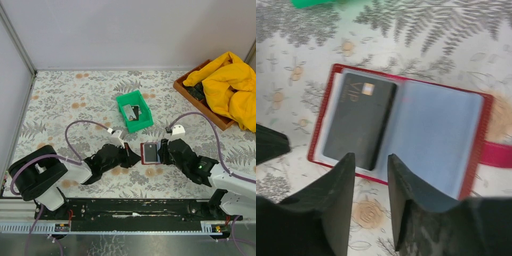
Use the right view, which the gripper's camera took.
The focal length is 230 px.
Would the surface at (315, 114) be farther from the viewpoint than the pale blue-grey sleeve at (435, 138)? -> yes
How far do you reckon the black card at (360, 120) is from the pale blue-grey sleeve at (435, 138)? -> roughly 7.2cm
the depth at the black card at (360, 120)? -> roughly 22.1cm
